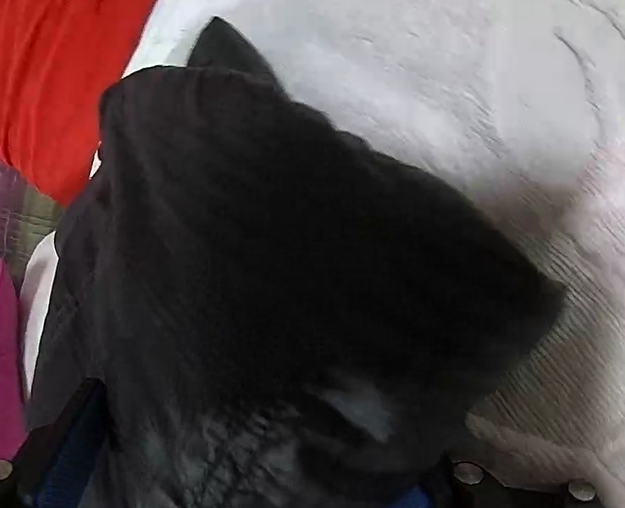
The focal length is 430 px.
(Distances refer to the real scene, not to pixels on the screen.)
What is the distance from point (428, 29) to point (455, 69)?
0.062 feet

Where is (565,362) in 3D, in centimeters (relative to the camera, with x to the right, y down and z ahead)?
(5.7, 2.2, 8.0)

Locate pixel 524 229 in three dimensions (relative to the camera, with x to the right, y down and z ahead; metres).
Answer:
(0.051, -0.006, 0.092)

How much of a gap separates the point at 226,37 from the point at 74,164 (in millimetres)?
444

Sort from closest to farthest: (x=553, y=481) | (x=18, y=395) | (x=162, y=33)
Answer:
(x=553, y=481) → (x=162, y=33) → (x=18, y=395)

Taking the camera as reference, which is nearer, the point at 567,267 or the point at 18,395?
the point at 567,267

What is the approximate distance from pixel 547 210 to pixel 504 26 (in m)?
0.052

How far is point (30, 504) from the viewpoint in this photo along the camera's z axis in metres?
0.055

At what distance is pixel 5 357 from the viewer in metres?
0.439

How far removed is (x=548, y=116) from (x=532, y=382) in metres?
0.061

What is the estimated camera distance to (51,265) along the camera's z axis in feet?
1.623

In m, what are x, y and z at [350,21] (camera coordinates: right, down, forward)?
(0.018, -0.086, 0.144)

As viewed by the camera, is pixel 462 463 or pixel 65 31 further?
pixel 65 31

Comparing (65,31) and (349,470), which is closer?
(349,470)

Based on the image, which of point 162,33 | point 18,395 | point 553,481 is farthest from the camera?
point 18,395

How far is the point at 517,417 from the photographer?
0.282ft

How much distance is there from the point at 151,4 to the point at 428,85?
50.9 centimetres

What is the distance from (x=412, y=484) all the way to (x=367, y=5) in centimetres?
15.0

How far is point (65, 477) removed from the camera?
0.232 feet

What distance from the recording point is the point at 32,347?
0.456 m

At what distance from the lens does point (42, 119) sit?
528 mm

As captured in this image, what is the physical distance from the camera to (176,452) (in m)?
0.087

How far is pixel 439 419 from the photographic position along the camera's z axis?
8.3 cm
